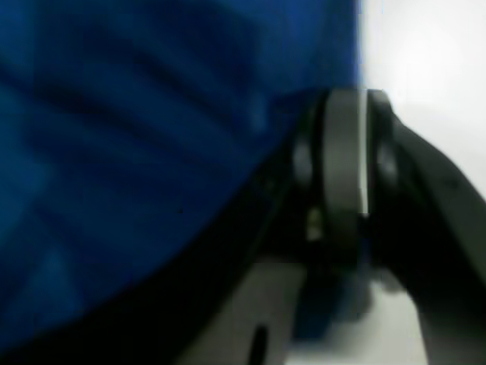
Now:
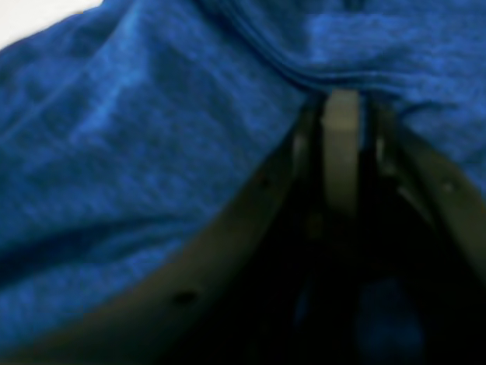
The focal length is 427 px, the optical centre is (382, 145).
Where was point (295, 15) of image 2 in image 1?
out of view
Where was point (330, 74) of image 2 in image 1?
moved
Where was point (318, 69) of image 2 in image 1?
moved
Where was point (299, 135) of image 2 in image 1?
on the gripper
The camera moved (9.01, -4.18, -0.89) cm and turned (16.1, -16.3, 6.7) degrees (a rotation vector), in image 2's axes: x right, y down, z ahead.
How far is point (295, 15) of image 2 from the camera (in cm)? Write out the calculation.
Match in image 1: out of view, so can't triangulate
Depth by eye ≈ 12.4 cm
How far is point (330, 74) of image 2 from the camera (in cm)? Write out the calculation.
Match in image 1: it moved, so can't triangulate
Depth by eye ≈ 12.0 cm
